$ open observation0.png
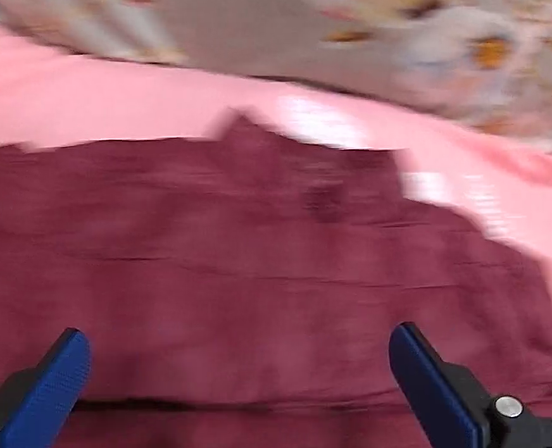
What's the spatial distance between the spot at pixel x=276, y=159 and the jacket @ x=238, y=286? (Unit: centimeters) 13.8 centimetres.
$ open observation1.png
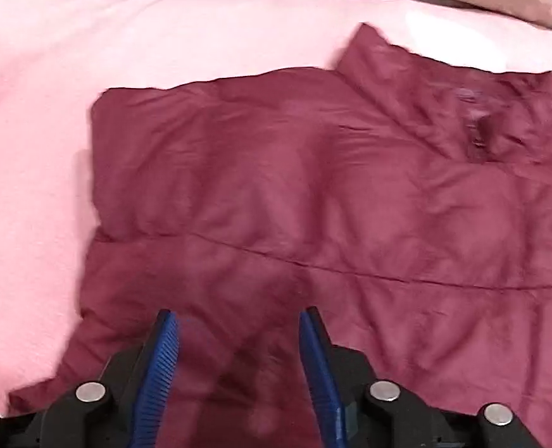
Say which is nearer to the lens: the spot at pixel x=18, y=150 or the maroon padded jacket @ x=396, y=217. The maroon padded jacket @ x=396, y=217.
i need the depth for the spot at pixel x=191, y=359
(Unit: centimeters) 15.5 centimetres.
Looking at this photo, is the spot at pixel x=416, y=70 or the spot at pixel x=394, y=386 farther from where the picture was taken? The spot at pixel x=416, y=70.
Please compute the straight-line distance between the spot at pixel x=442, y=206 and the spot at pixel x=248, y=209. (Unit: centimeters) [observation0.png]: 22.3 centimetres.
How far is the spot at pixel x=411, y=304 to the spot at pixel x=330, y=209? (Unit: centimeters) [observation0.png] 11.1 centimetres.
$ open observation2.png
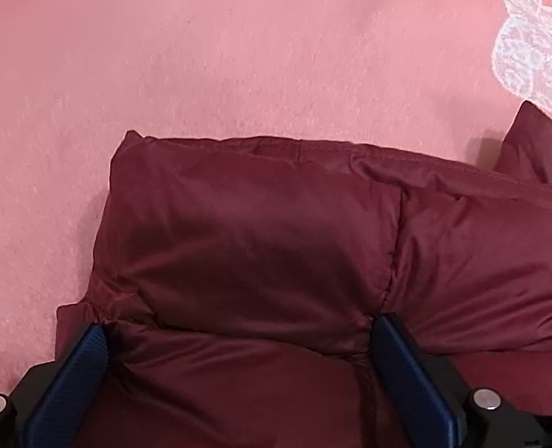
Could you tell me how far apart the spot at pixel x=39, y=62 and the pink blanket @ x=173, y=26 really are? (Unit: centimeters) 9.6 centimetres.
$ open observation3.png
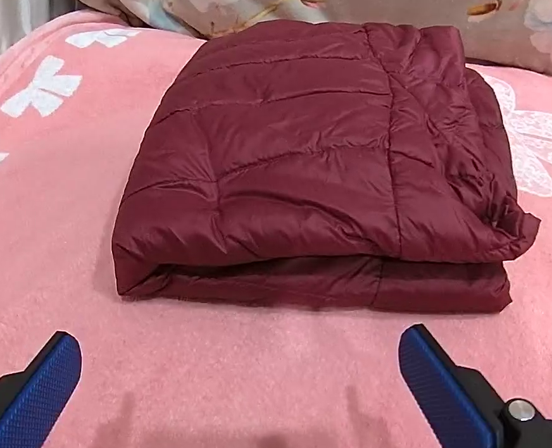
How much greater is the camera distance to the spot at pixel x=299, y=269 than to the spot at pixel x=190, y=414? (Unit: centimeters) 3.9 centimetres.
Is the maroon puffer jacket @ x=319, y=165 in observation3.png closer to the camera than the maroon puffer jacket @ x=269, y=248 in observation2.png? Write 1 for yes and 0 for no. 0
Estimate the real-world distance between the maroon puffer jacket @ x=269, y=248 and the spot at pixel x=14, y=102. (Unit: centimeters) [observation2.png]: 20.0 centimetres.
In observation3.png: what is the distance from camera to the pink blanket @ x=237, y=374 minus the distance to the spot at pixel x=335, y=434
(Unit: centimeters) 2.6 centimetres.
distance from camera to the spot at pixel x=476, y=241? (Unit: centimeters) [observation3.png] 17.6 centimetres.
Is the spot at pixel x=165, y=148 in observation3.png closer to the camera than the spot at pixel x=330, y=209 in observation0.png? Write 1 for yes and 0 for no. 1
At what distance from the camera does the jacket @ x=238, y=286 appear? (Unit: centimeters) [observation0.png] 26.7 centimetres.
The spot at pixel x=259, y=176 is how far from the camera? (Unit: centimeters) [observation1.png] 18.5 centimetres.
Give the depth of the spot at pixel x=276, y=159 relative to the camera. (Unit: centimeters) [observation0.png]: 35.5 centimetres.
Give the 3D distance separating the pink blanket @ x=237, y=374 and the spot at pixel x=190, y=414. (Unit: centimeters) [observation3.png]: 3.2 centimetres.
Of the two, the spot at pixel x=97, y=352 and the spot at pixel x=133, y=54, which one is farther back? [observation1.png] The spot at pixel x=133, y=54.
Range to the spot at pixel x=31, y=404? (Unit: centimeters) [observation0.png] 7.0 centimetres.
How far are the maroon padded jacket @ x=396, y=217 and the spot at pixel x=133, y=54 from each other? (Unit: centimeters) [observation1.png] 26.9 centimetres.
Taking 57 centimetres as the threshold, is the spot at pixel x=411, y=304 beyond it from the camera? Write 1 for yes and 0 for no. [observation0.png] 0
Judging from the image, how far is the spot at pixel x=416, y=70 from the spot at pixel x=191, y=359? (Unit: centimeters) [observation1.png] 24.5 centimetres.
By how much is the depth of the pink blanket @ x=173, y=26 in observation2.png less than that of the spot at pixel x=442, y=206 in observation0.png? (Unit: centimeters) 17.2 centimetres.
